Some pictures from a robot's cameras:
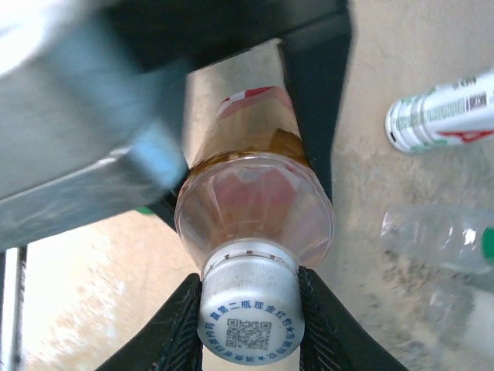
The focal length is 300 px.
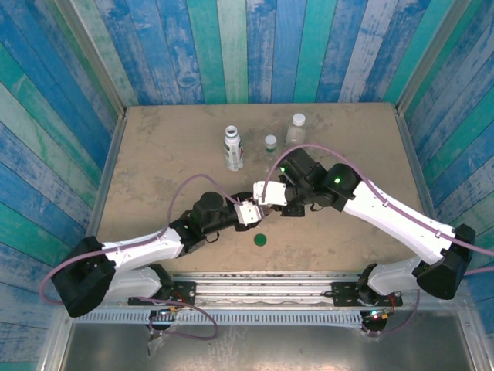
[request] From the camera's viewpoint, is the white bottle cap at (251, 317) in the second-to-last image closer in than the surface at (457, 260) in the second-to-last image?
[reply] Yes.
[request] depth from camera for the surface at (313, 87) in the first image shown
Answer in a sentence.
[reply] The surface at (313, 87) in the first image shown has a depth from the camera of 3.6 inches.
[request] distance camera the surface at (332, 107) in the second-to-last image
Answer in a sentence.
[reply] The camera sees the surface at (332, 107) in the second-to-last image at a depth of 3.9 inches.
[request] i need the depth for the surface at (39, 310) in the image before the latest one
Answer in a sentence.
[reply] The estimated depth of the surface at (39, 310) in the image before the latest one from the camera is 10.1 inches.
